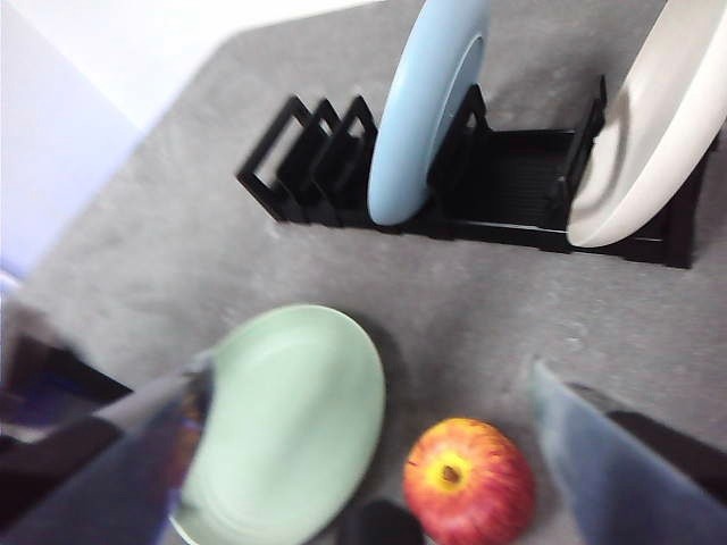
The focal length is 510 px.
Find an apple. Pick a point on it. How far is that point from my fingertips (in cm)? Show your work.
Where the fingertips would meet: at (372, 369), depth ~ 13.4 cm
Apple: at (468, 479), depth ~ 27.2 cm
Forward = object depth - fingertip depth = 27.2 - 13.4 = 13.8 cm
Right of the fingertips ~ 5.1 cm
Down from the fingertips ~ 8.4 cm
Total distance = sqrt(forward**2 + right**2 + down**2) = sqrt(13.8**2 + 5.1**2 + 8.4**2) = 16.9 cm
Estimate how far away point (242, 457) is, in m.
0.41
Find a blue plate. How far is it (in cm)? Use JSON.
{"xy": [443, 57], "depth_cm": 31.6}
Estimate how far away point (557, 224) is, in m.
0.38
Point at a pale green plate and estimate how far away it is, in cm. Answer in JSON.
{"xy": [293, 426], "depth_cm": 40.9}
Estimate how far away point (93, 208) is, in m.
0.80
